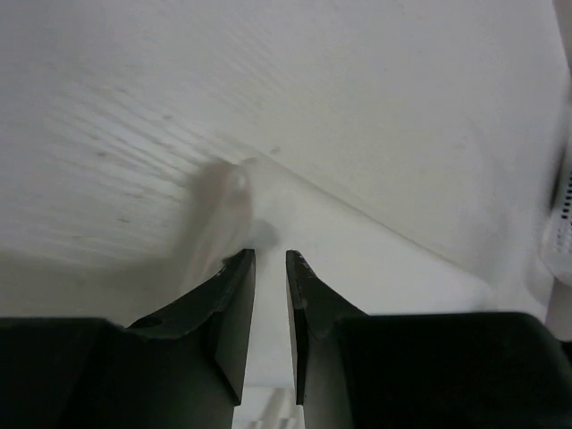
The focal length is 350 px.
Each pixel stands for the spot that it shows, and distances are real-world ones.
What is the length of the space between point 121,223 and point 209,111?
58 mm

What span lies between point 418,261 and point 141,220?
0.225 meters

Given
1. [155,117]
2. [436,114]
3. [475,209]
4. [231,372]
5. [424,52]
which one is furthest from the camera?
[475,209]

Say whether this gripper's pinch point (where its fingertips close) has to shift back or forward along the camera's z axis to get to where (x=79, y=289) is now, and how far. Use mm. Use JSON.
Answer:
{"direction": "back", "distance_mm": 28}

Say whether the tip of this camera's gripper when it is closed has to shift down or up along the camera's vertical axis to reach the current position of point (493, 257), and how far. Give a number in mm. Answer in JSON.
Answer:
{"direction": "down", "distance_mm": 28}

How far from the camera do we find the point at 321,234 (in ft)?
0.657

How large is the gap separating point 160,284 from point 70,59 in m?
0.086

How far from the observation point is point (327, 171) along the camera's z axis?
0.197 meters

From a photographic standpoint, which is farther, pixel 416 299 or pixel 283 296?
pixel 416 299

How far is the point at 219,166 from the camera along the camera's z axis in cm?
15.2

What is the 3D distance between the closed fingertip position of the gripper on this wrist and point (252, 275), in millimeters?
13

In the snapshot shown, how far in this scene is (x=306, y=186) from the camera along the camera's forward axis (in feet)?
0.616

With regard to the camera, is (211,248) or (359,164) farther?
(359,164)

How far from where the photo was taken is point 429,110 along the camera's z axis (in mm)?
263

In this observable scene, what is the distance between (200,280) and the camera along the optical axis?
0.502 feet

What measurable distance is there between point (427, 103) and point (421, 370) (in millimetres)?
270

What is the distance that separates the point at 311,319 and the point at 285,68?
13.3cm

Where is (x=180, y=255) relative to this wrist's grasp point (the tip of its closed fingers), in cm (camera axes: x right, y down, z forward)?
(-3.7, -0.2, -0.5)

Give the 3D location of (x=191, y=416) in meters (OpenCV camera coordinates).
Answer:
(-0.017, 0.038, 0.067)

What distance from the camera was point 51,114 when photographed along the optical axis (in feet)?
0.361

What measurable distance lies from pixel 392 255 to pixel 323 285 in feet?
0.553

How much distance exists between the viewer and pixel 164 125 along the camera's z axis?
0.134 metres

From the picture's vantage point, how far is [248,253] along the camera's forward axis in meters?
0.152

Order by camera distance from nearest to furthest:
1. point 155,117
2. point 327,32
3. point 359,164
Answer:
point 155,117 → point 327,32 → point 359,164

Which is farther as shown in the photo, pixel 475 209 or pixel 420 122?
pixel 475 209

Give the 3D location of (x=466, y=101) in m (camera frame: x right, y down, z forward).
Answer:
(0.165, -0.104, 0.304)

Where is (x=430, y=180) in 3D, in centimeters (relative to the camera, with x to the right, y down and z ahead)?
(12.1, -3.1, 27.7)
